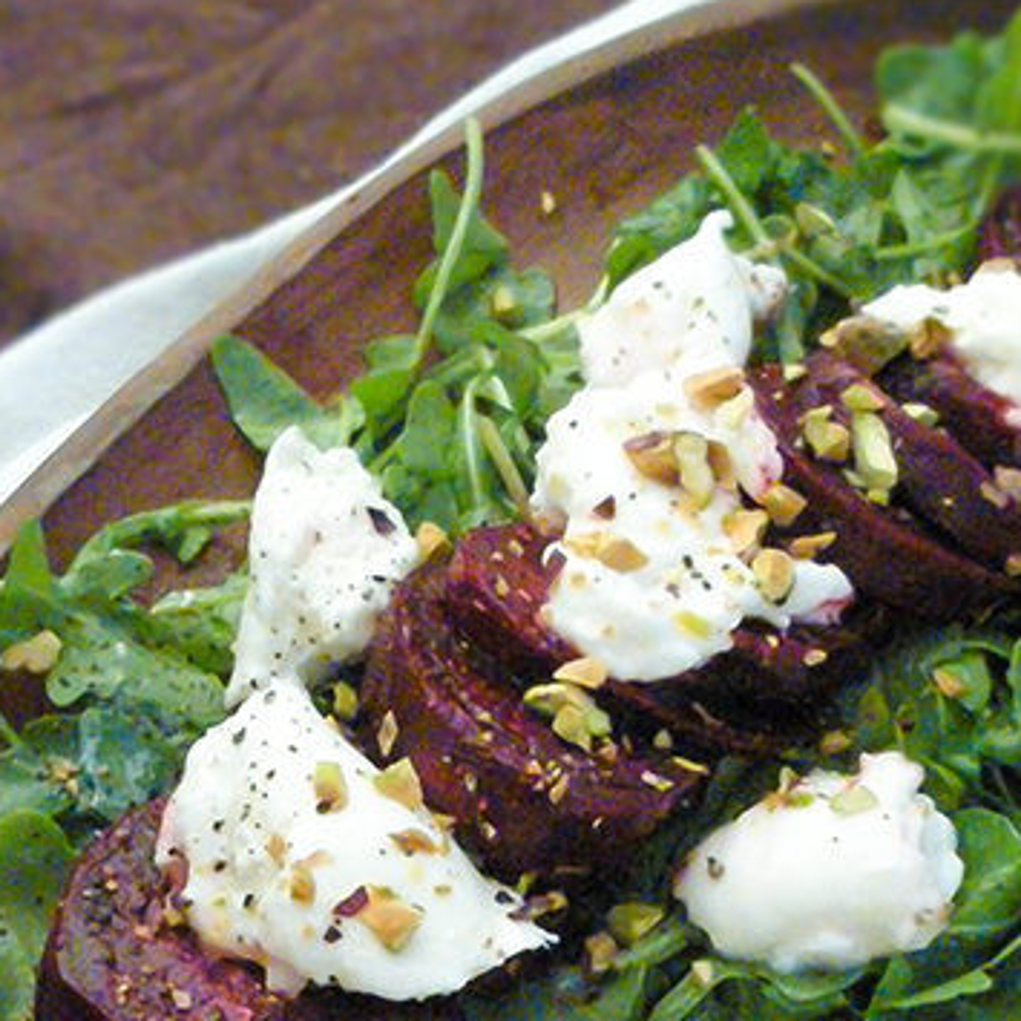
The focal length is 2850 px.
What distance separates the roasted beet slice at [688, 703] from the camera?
approx. 40 cm

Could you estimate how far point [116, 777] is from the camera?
approx. 43 cm

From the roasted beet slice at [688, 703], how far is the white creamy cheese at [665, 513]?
approx. 3 cm

